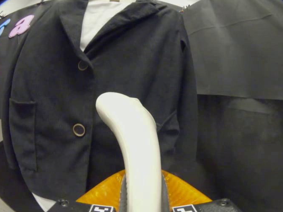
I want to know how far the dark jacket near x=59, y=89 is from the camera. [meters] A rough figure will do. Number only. 0.20
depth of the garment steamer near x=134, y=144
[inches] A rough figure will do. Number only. 5
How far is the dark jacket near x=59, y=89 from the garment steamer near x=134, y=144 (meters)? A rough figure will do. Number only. 0.17
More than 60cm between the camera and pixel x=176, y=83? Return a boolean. false
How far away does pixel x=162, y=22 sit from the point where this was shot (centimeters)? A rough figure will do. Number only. 24
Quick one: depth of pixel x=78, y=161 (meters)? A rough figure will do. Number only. 0.21
